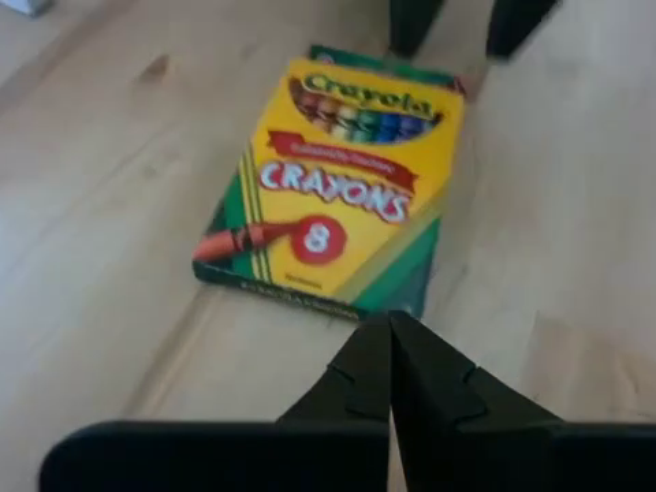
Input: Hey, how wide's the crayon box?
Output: 6.2 cm
